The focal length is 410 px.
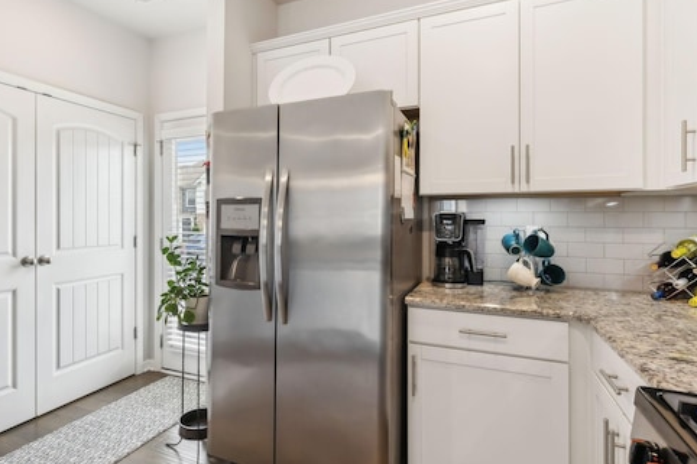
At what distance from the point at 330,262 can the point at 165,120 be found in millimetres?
2293

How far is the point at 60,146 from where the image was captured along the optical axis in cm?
256

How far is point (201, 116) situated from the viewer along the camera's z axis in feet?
10.1

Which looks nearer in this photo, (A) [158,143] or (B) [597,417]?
(B) [597,417]

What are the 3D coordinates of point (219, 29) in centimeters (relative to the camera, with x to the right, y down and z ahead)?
(-75, -116, 223)

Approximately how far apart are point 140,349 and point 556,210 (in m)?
3.17

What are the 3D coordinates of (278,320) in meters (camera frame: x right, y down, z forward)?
(-0.33, 0.40, 1.85)

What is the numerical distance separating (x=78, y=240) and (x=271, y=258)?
181 cm

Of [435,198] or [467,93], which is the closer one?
[467,93]

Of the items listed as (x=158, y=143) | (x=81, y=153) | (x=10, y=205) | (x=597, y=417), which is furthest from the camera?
(x=158, y=143)

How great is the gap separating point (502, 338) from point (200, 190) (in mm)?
2399

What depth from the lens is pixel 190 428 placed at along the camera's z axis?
7.02 ft

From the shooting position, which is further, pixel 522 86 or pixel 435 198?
pixel 435 198

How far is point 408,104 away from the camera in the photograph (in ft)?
7.11

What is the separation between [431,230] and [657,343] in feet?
4.17

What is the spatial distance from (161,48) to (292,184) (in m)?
2.37

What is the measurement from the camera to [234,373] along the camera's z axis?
197cm

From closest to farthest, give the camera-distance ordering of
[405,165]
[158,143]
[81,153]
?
[405,165] → [81,153] → [158,143]

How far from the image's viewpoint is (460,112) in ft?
6.87

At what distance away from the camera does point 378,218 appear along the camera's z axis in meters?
1.69

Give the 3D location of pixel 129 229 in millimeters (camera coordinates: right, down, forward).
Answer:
(-1777, -25, 3126)

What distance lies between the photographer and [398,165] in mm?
1818

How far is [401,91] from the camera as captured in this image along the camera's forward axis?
85.5 inches
